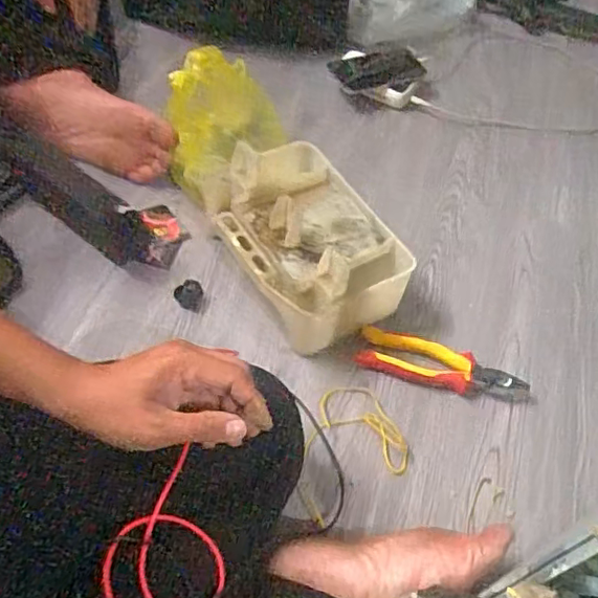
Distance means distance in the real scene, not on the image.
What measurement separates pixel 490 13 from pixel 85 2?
2.477 feet

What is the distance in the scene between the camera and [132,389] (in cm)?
42.3

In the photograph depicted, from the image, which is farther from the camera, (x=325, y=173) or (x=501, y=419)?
(x=325, y=173)

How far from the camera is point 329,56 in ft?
3.443

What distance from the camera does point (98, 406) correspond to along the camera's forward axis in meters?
0.420

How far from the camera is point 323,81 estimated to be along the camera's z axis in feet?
3.397

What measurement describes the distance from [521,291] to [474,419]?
222 mm

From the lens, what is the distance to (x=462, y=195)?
0.898 metres

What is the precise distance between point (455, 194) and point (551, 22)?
592mm

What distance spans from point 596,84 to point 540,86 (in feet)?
0.350

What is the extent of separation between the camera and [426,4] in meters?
1.162

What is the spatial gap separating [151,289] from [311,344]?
202 millimetres

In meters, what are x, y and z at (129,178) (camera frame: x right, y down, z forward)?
(-0.222, -0.157, 0.841)

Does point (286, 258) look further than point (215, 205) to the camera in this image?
No

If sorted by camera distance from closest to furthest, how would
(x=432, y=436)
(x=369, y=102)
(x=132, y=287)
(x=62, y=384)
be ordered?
(x=62, y=384)
(x=432, y=436)
(x=132, y=287)
(x=369, y=102)

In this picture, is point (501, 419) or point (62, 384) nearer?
point (62, 384)

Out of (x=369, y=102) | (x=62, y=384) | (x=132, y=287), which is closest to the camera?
(x=62, y=384)

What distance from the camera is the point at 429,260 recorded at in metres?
0.843

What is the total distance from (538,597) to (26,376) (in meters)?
0.438

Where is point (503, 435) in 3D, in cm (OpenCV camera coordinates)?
(23.4, 15.5, 66.9)

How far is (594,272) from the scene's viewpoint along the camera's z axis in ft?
2.681

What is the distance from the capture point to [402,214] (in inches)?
35.26

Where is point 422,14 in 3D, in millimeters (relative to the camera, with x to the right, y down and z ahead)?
(229, -520, 1146)
